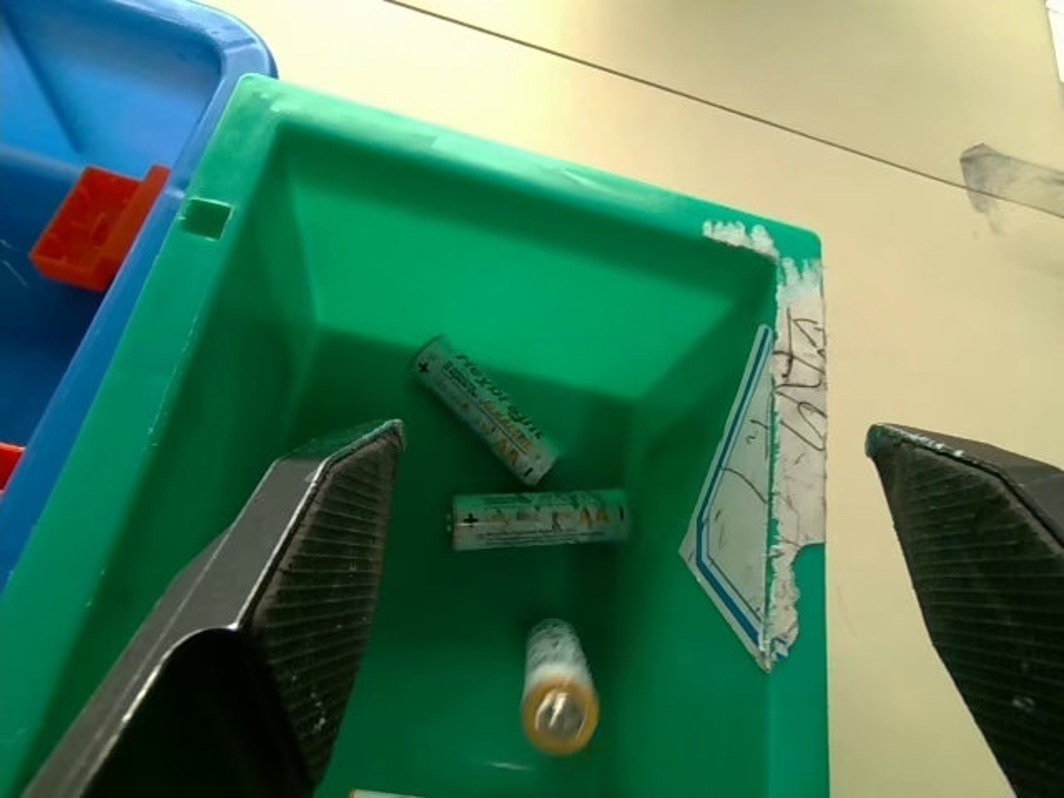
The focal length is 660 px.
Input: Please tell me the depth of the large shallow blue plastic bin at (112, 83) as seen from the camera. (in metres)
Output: 0.165
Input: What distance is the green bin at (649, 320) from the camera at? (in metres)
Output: 0.166
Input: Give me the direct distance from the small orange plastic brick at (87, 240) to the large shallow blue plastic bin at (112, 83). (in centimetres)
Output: 4.0
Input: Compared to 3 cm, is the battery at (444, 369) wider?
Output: No
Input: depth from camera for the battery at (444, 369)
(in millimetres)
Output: 187
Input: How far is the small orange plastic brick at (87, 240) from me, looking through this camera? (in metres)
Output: 0.167
